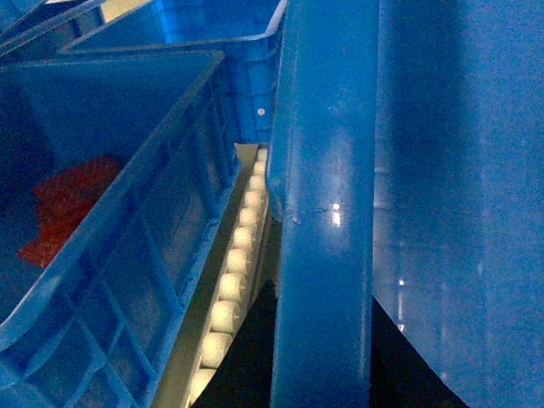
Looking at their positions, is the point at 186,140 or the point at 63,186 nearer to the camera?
the point at 186,140

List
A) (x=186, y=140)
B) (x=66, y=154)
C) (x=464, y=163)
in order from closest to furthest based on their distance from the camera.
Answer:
(x=464, y=163) → (x=186, y=140) → (x=66, y=154)

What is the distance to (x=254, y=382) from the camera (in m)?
0.070

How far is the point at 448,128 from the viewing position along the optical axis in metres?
0.217

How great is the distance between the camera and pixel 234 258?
1.445ft

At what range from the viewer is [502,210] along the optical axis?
21.0 cm

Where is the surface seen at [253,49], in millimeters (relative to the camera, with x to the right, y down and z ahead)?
(-24, -200, 517)

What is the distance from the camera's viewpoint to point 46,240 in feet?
1.476

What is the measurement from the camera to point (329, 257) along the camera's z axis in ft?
0.221

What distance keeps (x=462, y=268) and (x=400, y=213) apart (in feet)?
0.154

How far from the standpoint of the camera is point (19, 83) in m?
0.560

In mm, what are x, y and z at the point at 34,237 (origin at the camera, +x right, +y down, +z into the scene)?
(-294, 41, 494)

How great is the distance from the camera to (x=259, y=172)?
0.559m

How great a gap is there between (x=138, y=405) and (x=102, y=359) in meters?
0.067

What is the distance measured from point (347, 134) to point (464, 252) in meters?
0.173

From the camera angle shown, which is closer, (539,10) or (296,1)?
(296,1)
